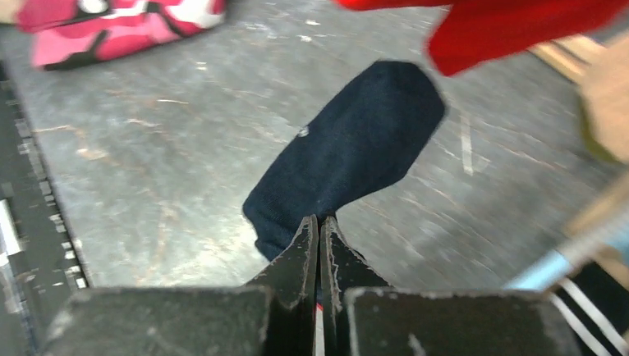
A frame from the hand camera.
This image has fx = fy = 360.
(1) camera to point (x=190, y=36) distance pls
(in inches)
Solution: 17.5 in
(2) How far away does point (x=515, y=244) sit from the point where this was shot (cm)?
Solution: 31.4 cm
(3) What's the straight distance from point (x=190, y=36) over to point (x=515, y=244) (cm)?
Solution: 43.0 cm
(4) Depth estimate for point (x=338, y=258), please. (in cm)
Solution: 9.7 cm
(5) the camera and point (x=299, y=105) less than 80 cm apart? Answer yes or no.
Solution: Yes
